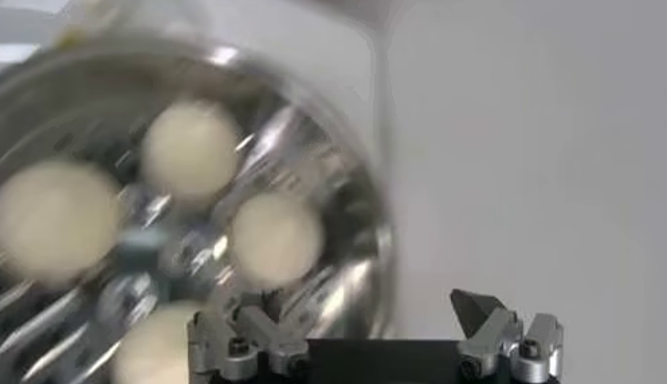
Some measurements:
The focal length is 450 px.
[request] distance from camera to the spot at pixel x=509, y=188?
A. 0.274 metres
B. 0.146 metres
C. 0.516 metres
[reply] C.
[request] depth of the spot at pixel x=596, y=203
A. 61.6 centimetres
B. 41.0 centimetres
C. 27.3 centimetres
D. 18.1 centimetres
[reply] B.
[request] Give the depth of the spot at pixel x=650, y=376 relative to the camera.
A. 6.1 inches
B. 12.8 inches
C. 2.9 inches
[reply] B.
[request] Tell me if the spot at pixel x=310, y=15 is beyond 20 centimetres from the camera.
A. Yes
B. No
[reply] A.
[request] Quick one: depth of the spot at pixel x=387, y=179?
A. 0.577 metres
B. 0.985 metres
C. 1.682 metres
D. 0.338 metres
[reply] A.
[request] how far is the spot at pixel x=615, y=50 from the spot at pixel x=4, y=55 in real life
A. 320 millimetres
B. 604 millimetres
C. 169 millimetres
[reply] B.
